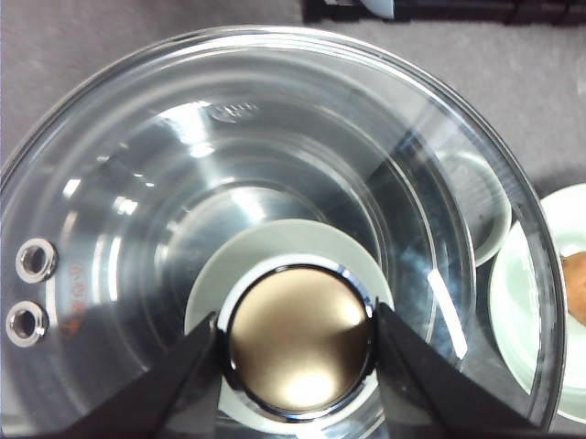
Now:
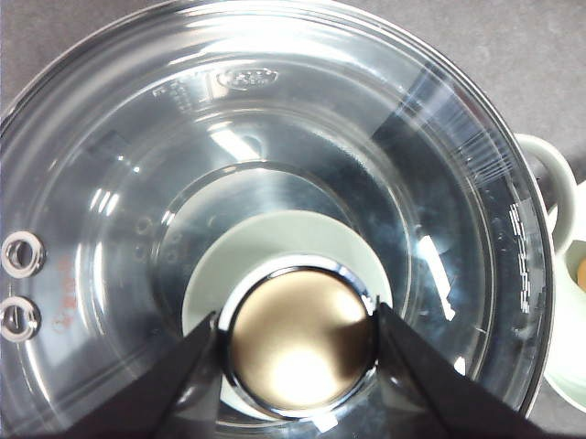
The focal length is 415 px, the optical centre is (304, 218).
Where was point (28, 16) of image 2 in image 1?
[67, 65]
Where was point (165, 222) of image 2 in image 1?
[169, 232]
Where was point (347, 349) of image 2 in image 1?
moved
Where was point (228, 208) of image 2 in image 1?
[228, 221]
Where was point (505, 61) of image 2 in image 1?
[471, 94]
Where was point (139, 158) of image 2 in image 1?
[149, 175]
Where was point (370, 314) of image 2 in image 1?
moved
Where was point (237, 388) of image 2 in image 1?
moved
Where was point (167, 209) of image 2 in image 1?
[173, 221]
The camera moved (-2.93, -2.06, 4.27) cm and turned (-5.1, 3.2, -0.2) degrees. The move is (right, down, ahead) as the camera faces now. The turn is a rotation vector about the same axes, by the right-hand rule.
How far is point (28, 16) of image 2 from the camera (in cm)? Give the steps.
Same point in image 1: (67, 65)
Lens distortion: small
Without the rotation = (67, 65) rotated by (5.1, -3.2, 0.2) degrees = (26, 14)
Parallax in x = 26 - 28 = -2 px, too small to triangulate
Depth ≈ 27.8 cm
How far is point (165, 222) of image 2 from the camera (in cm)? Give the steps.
Same point in image 1: (169, 232)
Lens distortion: small
Without the rotation = (169, 232) rotated by (5.1, -3.2, 0.2) degrees = (143, 194)
Parallax in y = 194 - 222 = -28 px
Pixels from centre = 194 - 218 = -24 px
Depth = (focal length × move down - pixels from centre × move ahead) / parallax = (415 × (-2.06) - (-24) × 4.27) / (-28) = (-854.9 - (-102.48)) / (-28) = -752.42 / (-28) = 26.9 cm
